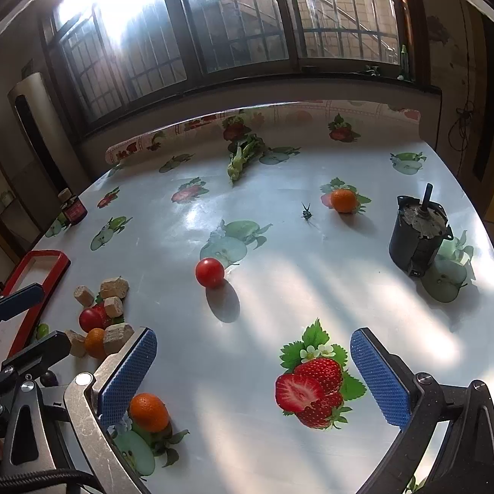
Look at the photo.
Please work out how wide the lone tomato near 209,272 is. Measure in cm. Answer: Best guess: 3 centimetres.
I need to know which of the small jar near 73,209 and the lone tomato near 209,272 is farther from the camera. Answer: I'd go with the small jar.
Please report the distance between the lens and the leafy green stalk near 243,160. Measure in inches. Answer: The leafy green stalk near 243,160 sits about 16 inches away.
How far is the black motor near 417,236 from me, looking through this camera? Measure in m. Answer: Roughly 0.18 metres.
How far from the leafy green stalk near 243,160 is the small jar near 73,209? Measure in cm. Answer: Around 43 centimetres, point to point.
